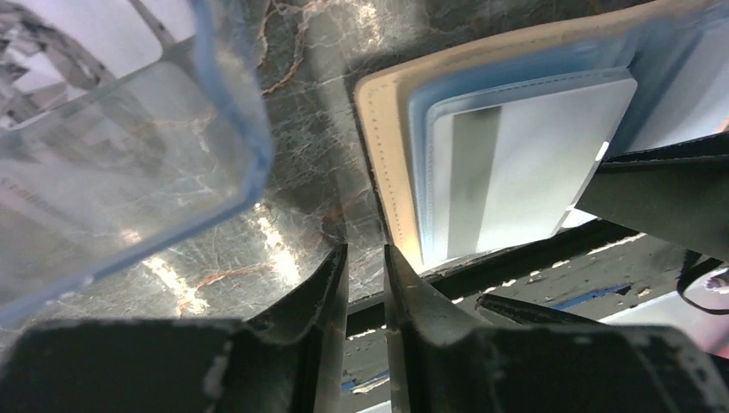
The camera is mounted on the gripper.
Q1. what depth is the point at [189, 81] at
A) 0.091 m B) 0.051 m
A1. A)

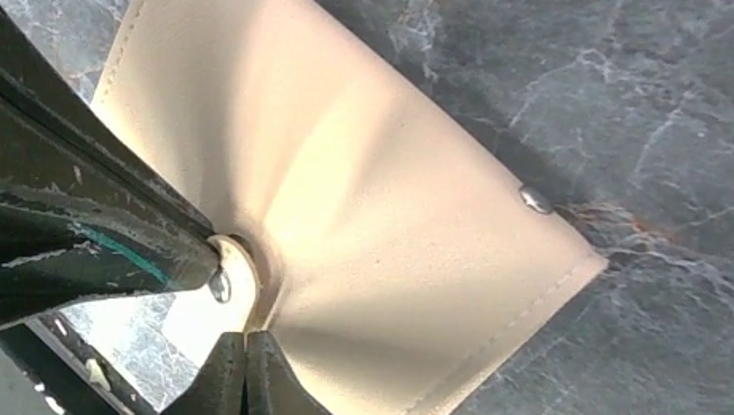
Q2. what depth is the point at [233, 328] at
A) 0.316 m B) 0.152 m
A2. B)

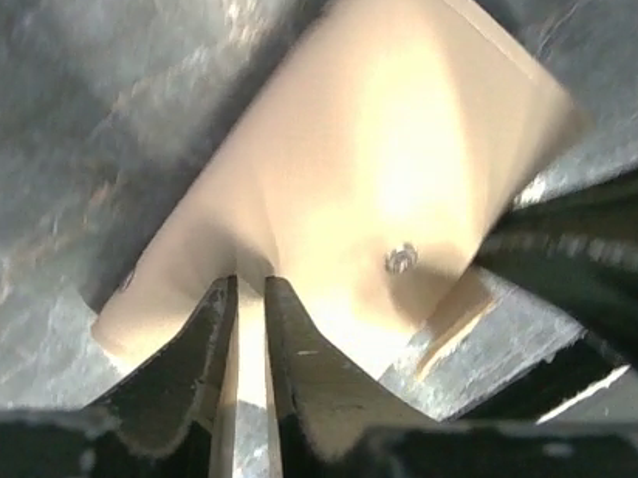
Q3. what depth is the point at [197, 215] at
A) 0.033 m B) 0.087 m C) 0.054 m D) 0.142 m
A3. D)

